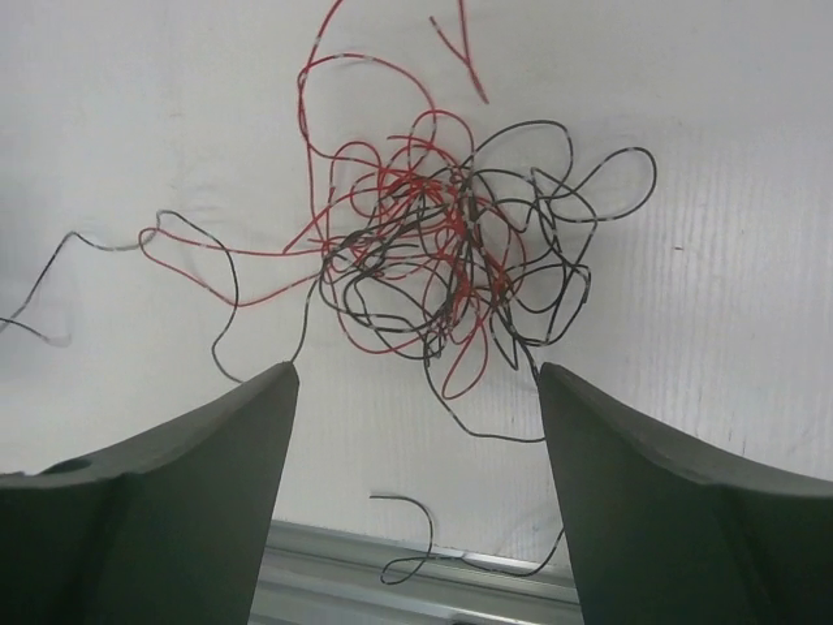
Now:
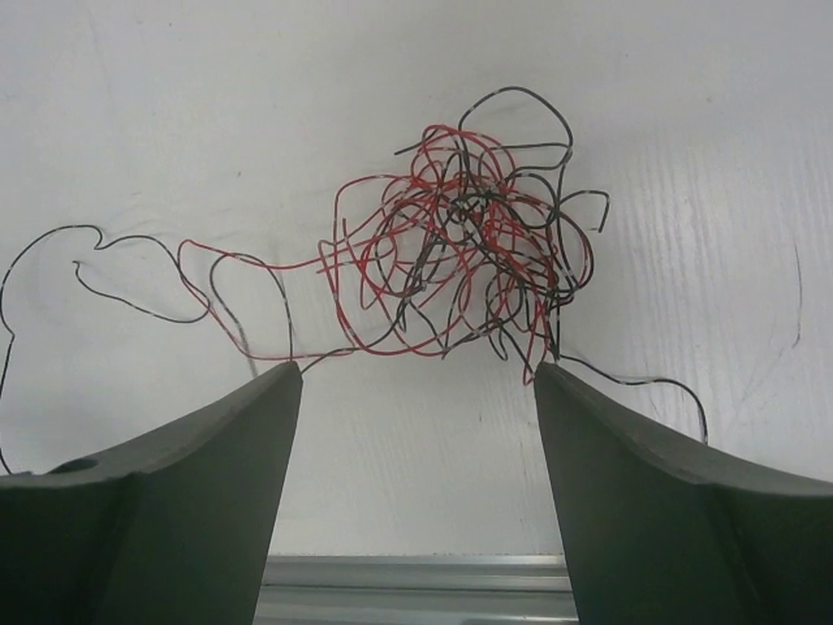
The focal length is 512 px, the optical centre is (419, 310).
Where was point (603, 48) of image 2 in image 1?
[727, 54]
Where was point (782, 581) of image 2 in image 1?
on the gripper
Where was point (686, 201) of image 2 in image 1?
[778, 235]
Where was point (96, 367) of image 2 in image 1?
[102, 295]
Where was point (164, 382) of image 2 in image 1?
[175, 324]
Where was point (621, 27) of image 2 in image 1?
[752, 34]
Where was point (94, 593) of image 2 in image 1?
on the gripper
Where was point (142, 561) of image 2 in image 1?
on the gripper
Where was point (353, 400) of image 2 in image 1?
[379, 378]
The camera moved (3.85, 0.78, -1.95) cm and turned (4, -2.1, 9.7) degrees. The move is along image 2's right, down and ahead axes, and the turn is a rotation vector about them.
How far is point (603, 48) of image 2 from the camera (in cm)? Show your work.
Same point in image 1: (727, 54)
Lens distortion: small
With the camera's turn undone = (727, 54) rotated by (-4, 2.1, -9.7) degrees = (697, 44)
Shift in x = 697 - 603 = 94 px
Pixels from centre = 697 - 419 = 278 px
Depth = (focal length × move right - pixels from centre × move ahead) / shift = (512 × 3.85 - 278 × (-1.95)) / 94 = (1971.2 - (-542.1)) / 94 = 2513.3 / 94 = 26.7 cm
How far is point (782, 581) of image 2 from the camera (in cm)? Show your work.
Same point in image 1: it moves with the camera, so can't triangulate
Depth ≈ 5.3 cm
